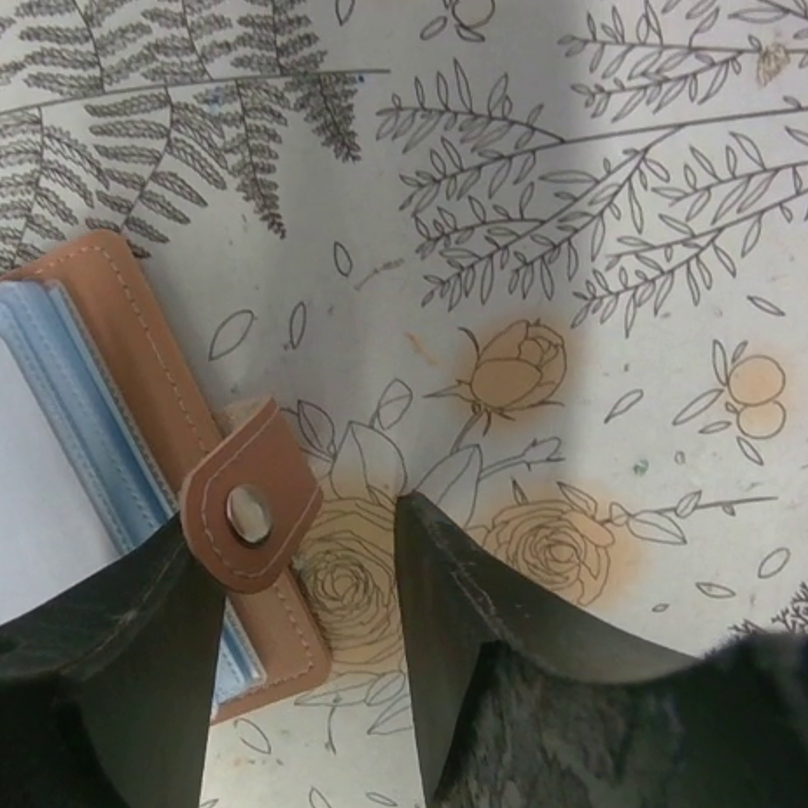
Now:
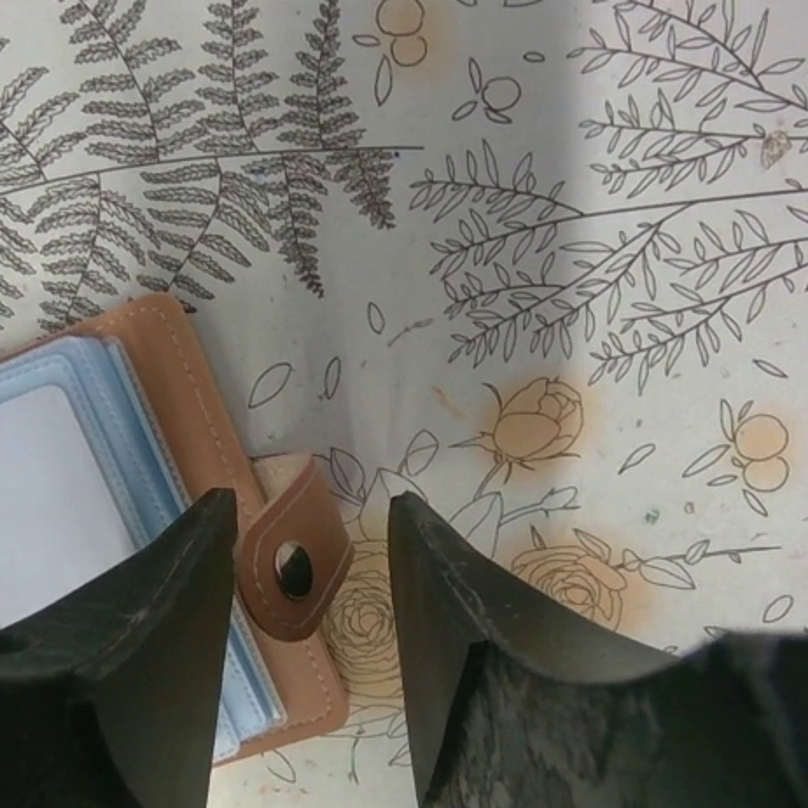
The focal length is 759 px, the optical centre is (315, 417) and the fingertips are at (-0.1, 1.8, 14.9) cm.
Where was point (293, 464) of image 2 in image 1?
[253, 406]
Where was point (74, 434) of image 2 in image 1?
[19, 387]
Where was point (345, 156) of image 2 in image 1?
[305, 82]
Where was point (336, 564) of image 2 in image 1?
[300, 511]
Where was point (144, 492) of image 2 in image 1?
[99, 445]
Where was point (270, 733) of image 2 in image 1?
[249, 693]
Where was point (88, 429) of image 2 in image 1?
[34, 381]
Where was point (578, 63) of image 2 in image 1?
out of view
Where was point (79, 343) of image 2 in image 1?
[17, 288]
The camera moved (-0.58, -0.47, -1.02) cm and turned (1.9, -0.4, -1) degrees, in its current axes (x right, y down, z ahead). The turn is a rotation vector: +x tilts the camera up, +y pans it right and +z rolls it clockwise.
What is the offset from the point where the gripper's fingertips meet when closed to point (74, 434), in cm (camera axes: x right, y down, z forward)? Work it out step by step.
Same point in image 1: (19, 387)
Lens distortion: small
With the camera's turn undone = (19, 387) rotated by (-1.9, 0.4, 1) degrees = (26, 407)
Parallax in x = 26 - 74 = -48 px
Pixels from centre = 26 - 315 = -289 px
Depth = (focal length * move right - pixels from centre * move ahead) / parallax = (759 * (-0.58) - (-289) * (-1.02)) / (-48) = (-440.22 - 294.78) / (-48) = -735 / (-48) = 15.3 cm
Right of the camera = (x - centre x) * depth / focal length = (74 - 315) * 15.3 / 759 = -4.9 cm
Down from the camera = (y - centre y) * depth / focal length = (434 - 417) * 15.3 / 759 = 0.3 cm
Offset = (right, down, depth) - fingertips = (-4.9, 0.3, 15.3) - (-0.1, 1.8, 14.9) = (-4.8, -1.5, 0.4) cm
Between the fingers? maybe
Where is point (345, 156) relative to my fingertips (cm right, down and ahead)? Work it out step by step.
Same point in image 1: (305, 82)
Lens distortion: small
With the camera's turn undone = (305, 82) rotated by (-1.9, 0.4, 1) degrees = (316, 112)
Parallax in y = 112 - 156 = -44 px
Pixels from centre = 112 - 417 = -305 px
Depth = (focal length * move down - pixels from centre * move ahead) / parallax = (759 * (-0.47) - (-305) * (-1.02)) / (-44) = (-356.73 - 311.1) / (-44) = -667.83 / (-44) = 15.2 cm
Right of the camera = (x - centre x) * depth / focal length = (345 - 315) * 15.2 / 759 = 0.6 cm
Down from the camera = (y - centre y) * depth / focal length = (156 - 417) * 15.2 / 759 = -5.2 cm
Offset = (right, down, depth) - fingertips = (0.6, -5.2, 15.2) - (-0.1, 1.8, 14.9) = (0.7, -7.0, 0.3) cm
Between the fingers? no
